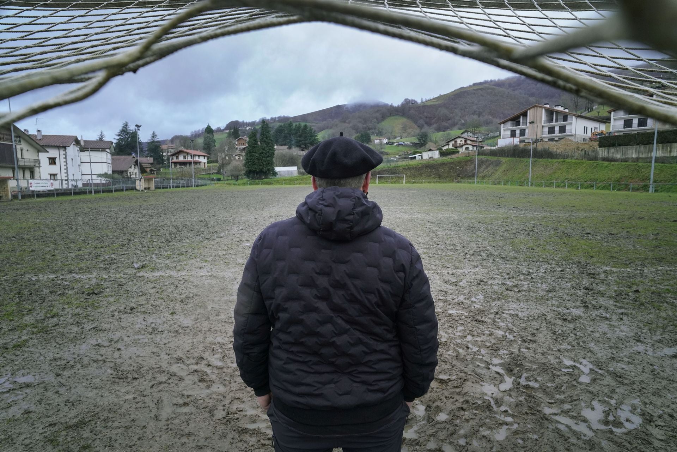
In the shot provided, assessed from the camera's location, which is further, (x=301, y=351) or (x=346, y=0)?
(x=346, y=0)

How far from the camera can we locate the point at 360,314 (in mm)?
1701

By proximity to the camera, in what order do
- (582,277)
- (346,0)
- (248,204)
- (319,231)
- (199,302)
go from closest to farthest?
(319,231) < (346,0) < (199,302) < (582,277) < (248,204)

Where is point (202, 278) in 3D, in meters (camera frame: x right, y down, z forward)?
(-2.12, 0.82, 6.46)

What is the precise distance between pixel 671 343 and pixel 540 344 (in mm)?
1312

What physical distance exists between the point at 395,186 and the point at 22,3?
138ft

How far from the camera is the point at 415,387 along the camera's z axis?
1.83 metres

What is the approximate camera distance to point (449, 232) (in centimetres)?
1064

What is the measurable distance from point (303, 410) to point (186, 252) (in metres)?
7.36

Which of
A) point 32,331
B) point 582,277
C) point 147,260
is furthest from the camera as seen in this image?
point 147,260

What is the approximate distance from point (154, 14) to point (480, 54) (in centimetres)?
259

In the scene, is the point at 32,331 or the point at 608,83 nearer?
the point at 608,83

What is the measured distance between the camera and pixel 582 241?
9.34 meters

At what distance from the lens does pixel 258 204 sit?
67.1 feet

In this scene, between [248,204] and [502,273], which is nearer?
[502,273]

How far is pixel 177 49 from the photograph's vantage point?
0.91 meters

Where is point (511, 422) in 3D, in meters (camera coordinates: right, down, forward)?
(1.18, 1.35, 2.83)

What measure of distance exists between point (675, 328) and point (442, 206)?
13.8 metres

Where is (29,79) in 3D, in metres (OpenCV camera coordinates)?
(-0.58, -0.27, 0.78)

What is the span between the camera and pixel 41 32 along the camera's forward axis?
263 centimetres

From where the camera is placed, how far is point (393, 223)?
39.7 ft

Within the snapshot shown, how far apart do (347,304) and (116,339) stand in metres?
3.53

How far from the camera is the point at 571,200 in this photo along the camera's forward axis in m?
21.2
